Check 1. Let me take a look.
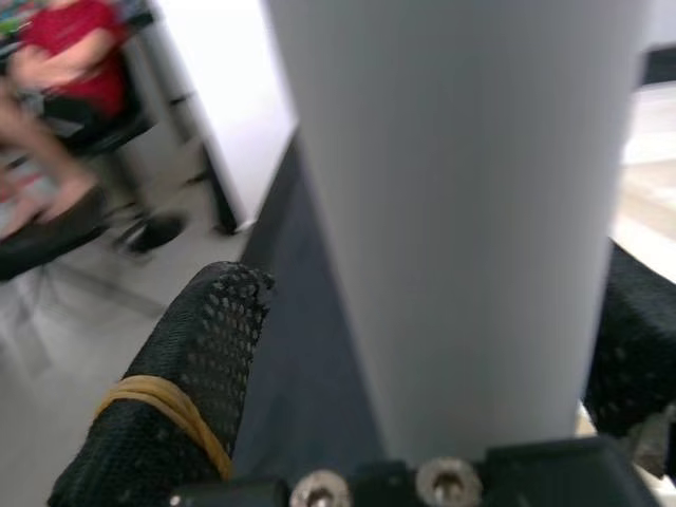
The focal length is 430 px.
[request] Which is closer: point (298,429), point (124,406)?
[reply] Point (124,406).
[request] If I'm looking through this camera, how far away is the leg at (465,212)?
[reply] 56 millimetres.
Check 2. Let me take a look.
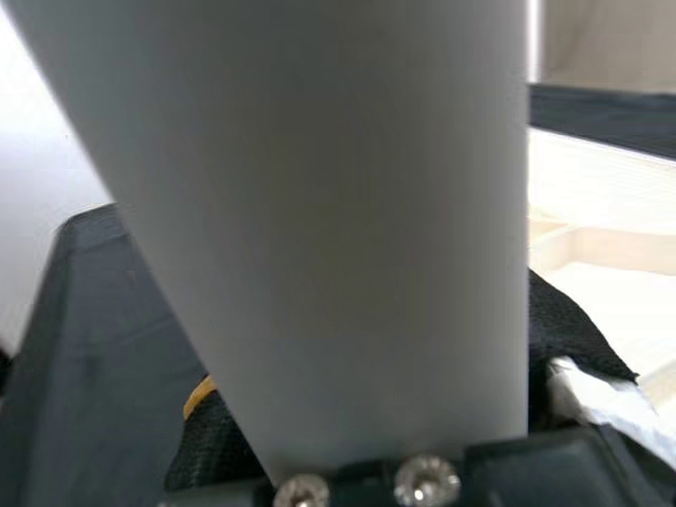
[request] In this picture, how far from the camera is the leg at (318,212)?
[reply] 49 millimetres.
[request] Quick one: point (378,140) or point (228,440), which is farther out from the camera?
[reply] Point (228,440).
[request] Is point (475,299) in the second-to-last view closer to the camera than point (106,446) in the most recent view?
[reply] Yes.
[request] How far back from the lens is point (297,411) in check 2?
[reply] 65 millimetres.
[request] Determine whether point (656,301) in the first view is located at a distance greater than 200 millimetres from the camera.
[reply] No.
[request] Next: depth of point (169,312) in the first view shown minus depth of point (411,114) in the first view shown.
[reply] 26 millimetres.
